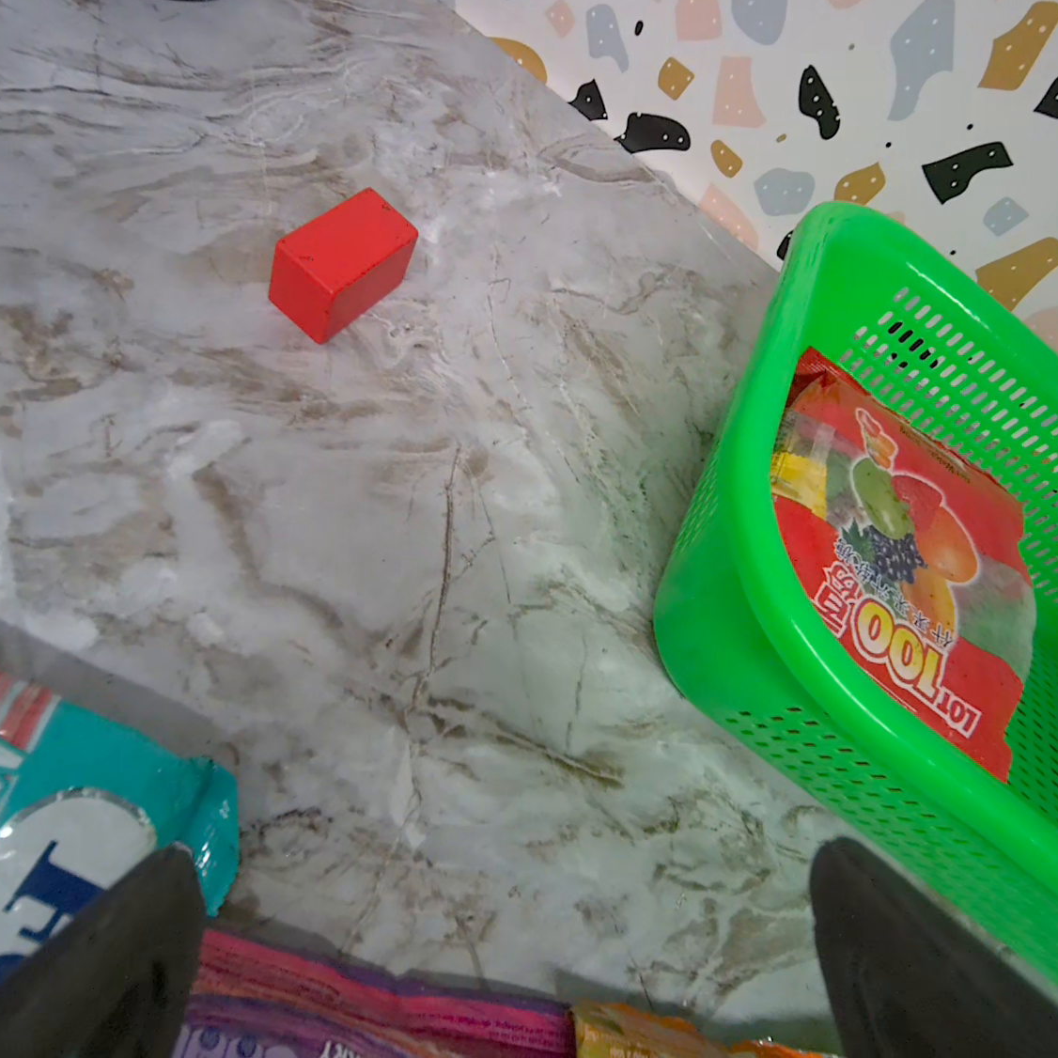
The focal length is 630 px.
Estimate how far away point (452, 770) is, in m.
0.205
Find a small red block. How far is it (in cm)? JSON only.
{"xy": [342, 256], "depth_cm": 24.1}
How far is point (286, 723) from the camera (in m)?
0.191
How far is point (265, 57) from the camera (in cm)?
31.4
